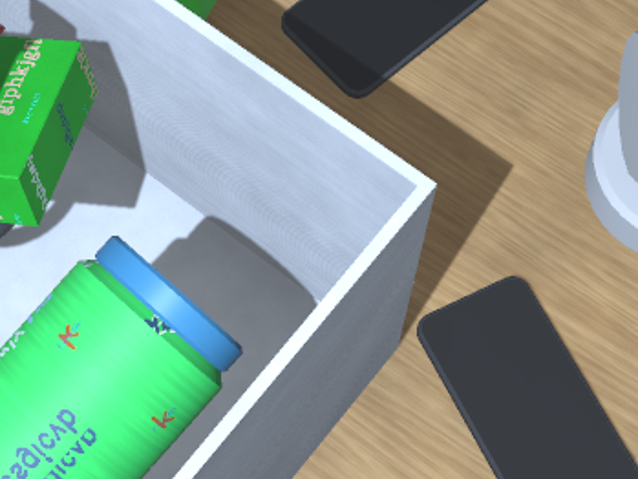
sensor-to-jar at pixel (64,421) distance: 69.8 cm.
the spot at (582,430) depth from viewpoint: 89.8 cm.
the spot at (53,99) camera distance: 75.8 cm.
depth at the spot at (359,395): 90.9 cm.
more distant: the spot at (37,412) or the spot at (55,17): The spot at (55,17).
